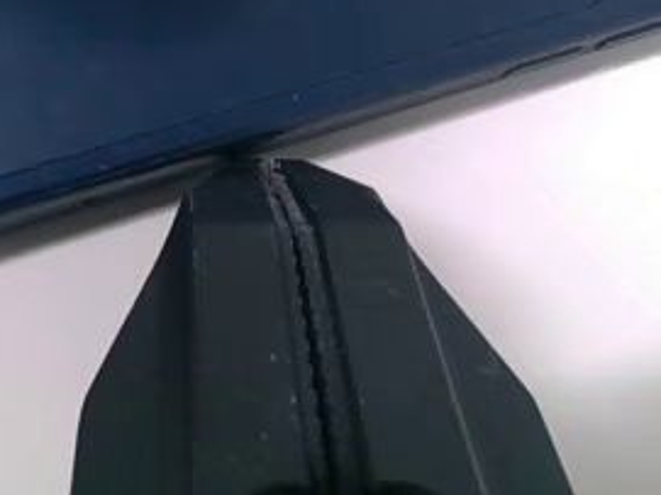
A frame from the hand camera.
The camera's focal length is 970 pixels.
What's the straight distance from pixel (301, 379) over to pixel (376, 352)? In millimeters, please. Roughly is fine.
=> 6 millimeters or so.
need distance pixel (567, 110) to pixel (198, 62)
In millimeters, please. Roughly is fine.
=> Somewhere around 51 millimeters.
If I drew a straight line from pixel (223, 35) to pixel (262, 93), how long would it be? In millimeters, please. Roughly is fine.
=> That's roughly 7 millimeters.
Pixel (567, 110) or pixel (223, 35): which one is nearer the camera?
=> Pixel (223, 35) is in front.
